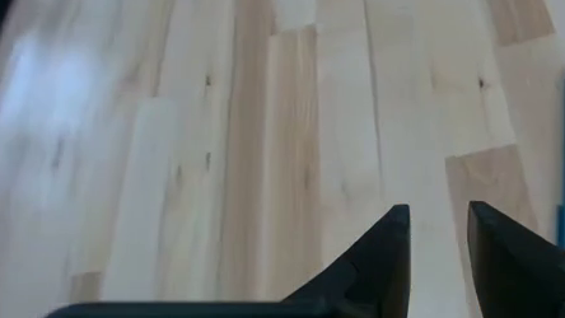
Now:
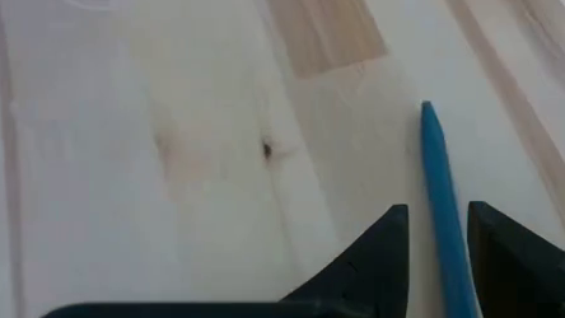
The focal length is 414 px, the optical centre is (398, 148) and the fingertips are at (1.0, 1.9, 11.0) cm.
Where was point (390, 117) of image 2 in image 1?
[549, 70]
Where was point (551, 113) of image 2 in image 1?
out of view
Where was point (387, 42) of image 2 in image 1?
[554, 26]
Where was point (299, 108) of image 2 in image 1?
[499, 62]
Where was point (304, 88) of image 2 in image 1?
[504, 52]
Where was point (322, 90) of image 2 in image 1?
[513, 54]
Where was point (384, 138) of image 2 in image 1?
[546, 82]
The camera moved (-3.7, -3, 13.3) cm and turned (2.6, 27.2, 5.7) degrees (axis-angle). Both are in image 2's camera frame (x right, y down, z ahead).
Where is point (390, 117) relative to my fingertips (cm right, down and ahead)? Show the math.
Match in image 1: (549, 70)
Lens distortion: small
Without the rotation = (549, 70) rotated by (-2.6, -27.2, -5.7) degrees = (339, 89)
Parallax in x = 339 − 390 = -51 px
Pixels from centre = 339 − 398 = -59 px
Depth = (focal length × move right − pixels from centre × move ahead) ÷ parallax = (414 × (-3.7) − (-59) × 13.3) ÷ (-51) = (-1531.8 − (-784.7)) ÷ (-51) = -747.1 ÷ (-51) = 14.6 cm
Right of the camera = (x − centre x) × depth ÷ focal length = (390 − 398) × 14.6 ÷ 414 = -0.3 cm
Down from the camera = (y − centre y) × depth ÷ focal length = (117 − 148) × 14.6 ÷ 414 = -1.1 cm
From the fingertips = (right, down, depth) − fingertips = (-0.3, -1.1, 14.6) − (1.0, 1.9, 11.0) = (-1.3, -3.0, 3.6) cm
Between the fingers? no
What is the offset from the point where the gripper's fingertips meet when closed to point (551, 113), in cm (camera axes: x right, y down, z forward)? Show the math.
Match in image 1: out of view, so can't triangulate
Depth ≈ 16.4 cm
Right of the camera = (x − centre x) × depth ÷ focal length = (551 − 398) × 16.4 ÷ 414 = 6.1 cm
Down from the camera = (y − centre y) × depth ÷ focal length = (113 − 148) × 16.4 ÷ 414 = -1.4 cm
From the fingertips = (right, down, depth) − fingertips = (6.1, -1.4, 16.4) − (1.0, 1.9, 11.0) = (5.1, -3.3, 5.4) cm
Between the fingers? no
